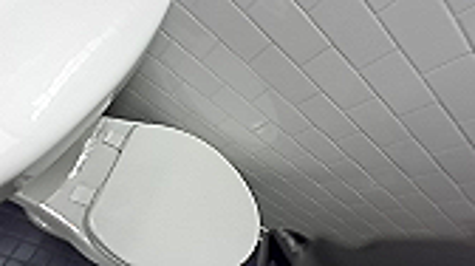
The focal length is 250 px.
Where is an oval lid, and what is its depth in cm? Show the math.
Position in the image: (173, 213)
Edge pixels: (110, 172), (249, 248)
Size in the image = √((249 − 110)² + (248 − 172)²) = 158 px
Real size ≈ 40.9 cm
Depth = focal length × real size / size in the image = 250 × 40.9 / 158 = 64.7 cm
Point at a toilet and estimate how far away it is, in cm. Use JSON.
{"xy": [122, 185], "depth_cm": 55.3}
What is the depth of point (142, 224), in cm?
54.5
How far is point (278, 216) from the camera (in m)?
1.105
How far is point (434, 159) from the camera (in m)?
0.626
